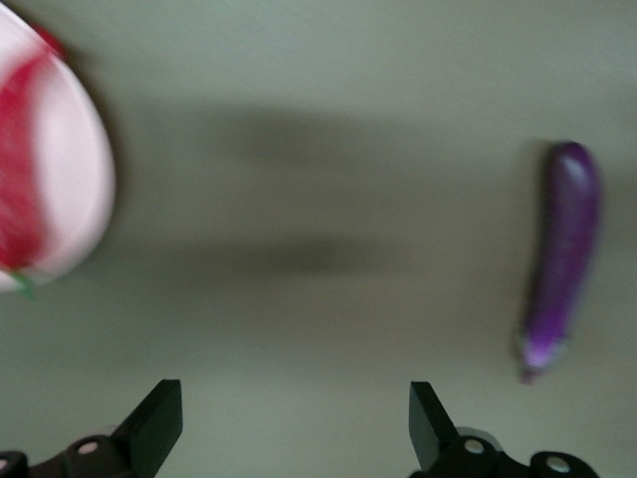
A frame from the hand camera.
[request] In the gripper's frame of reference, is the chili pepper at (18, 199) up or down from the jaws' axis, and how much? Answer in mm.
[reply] Move the gripper 83 millimeters up.
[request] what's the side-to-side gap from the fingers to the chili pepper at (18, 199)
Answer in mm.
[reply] It's 197 millimeters to the left.
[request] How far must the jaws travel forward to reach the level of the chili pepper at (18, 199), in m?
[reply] Looks like 0.104 meters.
